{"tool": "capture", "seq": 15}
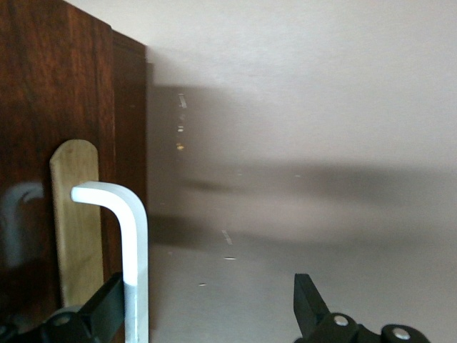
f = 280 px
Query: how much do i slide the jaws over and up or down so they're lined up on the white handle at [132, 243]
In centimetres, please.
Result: 3.8 cm to the left and 3.1 cm up.
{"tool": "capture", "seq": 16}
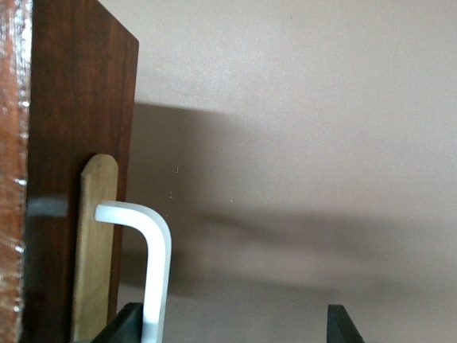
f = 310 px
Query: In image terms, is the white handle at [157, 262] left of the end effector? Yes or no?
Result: Yes.
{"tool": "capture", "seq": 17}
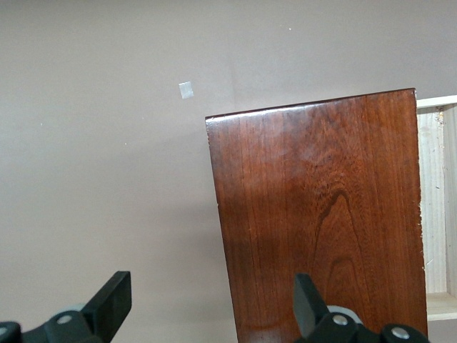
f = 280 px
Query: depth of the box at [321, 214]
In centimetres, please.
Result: 35.6 cm.
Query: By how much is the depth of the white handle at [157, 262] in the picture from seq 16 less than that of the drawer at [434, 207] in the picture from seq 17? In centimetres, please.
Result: 29.8 cm.
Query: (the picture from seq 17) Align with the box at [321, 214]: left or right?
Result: Right.
